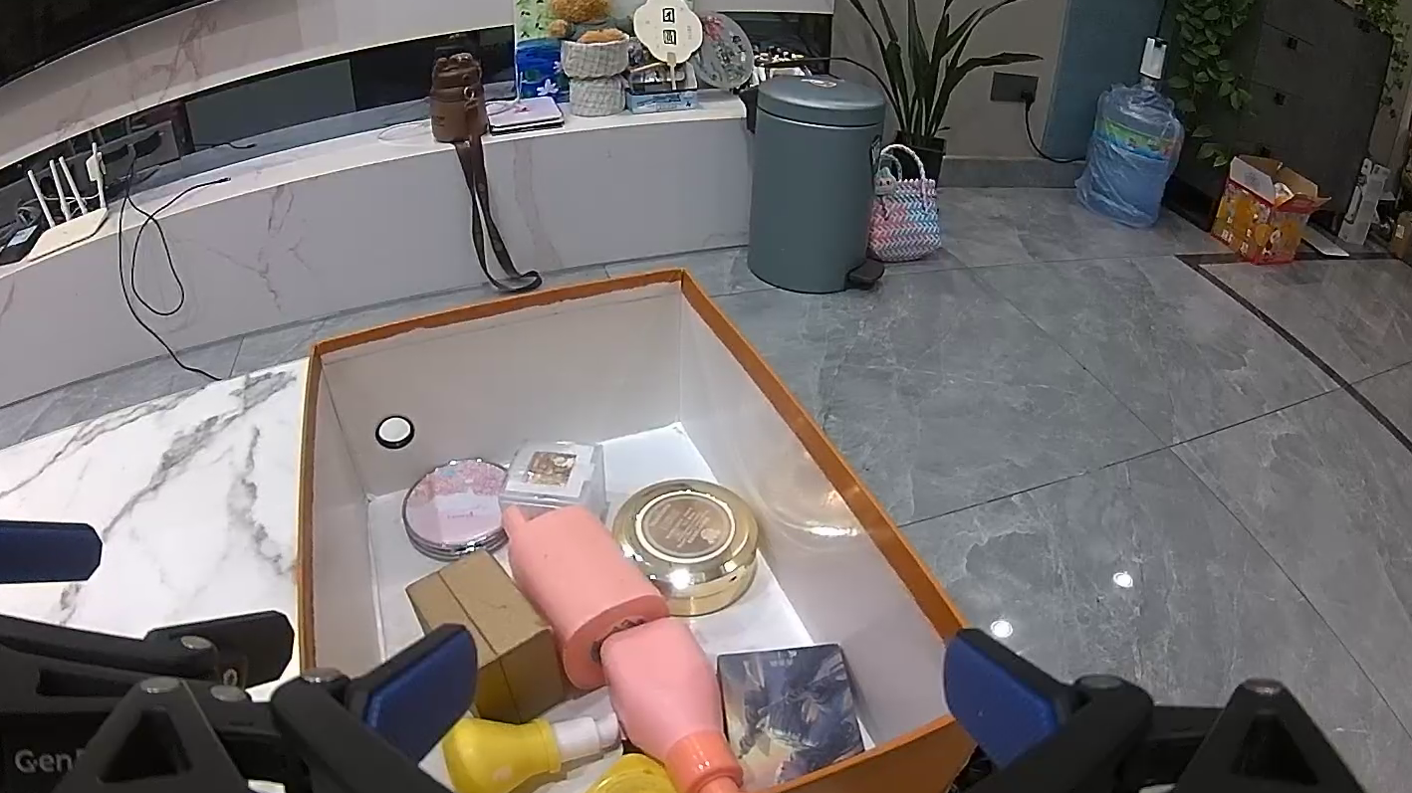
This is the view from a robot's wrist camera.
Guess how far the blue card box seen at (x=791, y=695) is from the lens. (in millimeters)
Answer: The blue card box seen at (x=791, y=695) sits about 320 millimeters away.
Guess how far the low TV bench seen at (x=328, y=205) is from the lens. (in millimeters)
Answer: The low TV bench seen at (x=328, y=205) sits about 1232 millimeters away.
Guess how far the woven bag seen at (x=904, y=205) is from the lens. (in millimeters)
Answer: The woven bag seen at (x=904, y=205) sits about 1503 millimeters away.
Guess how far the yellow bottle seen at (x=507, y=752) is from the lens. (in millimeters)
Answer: The yellow bottle seen at (x=507, y=752) sits about 283 millimeters away.
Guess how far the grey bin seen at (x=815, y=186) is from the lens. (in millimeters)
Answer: The grey bin seen at (x=815, y=186) sits about 1306 millimeters away.
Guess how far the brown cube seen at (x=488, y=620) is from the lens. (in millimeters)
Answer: The brown cube seen at (x=488, y=620) sits about 300 millimeters away.
